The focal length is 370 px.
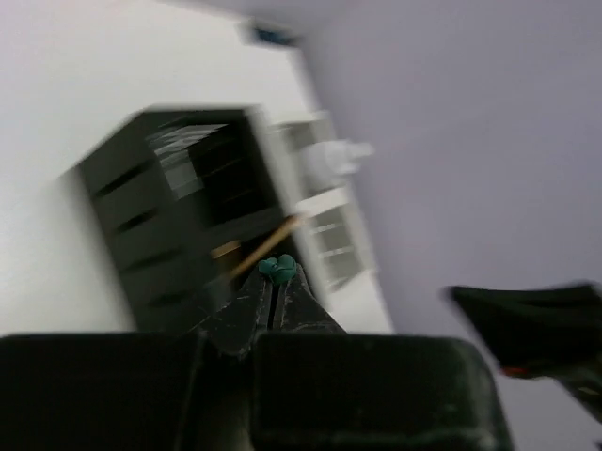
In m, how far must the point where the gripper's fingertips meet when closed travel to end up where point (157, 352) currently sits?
0.117

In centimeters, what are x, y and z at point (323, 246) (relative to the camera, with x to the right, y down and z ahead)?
(3.3, 2.0, 41.7)

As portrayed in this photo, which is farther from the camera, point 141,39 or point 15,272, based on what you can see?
point 141,39

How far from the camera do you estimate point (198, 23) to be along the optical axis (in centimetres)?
49.2

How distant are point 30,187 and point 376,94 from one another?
52.9 centimetres

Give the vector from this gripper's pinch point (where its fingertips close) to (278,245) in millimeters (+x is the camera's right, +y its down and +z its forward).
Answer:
(-7, -3, 163)

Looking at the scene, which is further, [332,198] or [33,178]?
[332,198]

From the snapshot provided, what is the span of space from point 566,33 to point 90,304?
0.644 m

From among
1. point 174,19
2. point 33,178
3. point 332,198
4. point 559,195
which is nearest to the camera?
point 33,178

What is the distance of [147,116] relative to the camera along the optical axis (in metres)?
0.240

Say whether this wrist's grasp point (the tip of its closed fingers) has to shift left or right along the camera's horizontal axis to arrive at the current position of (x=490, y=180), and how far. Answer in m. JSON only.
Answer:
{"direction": "right", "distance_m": 0.314}

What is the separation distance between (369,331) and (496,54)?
0.471 metres

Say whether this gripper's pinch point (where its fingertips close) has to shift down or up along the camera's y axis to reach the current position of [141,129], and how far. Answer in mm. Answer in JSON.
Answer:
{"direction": "up", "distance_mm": 80}

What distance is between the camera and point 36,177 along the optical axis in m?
0.297

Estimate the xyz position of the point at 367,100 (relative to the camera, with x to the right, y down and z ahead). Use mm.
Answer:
(128, -226, 643)

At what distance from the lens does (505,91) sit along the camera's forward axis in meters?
0.534

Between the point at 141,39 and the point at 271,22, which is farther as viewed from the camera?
the point at 271,22

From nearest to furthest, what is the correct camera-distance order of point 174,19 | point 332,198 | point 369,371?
point 369,371, point 332,198, point 174,19

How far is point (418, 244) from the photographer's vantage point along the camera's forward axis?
26.10 inches

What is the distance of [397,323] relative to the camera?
726mm

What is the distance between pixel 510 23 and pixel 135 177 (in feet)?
1.801

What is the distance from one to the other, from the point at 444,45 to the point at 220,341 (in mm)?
625

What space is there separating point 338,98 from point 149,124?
1.626 feet

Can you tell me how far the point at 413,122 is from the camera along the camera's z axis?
0.613 metres

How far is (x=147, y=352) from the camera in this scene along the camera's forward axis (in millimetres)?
33

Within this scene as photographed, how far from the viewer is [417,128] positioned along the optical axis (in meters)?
0.612

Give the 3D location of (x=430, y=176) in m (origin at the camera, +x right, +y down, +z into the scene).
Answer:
(0.230, -0.089, 0.621)
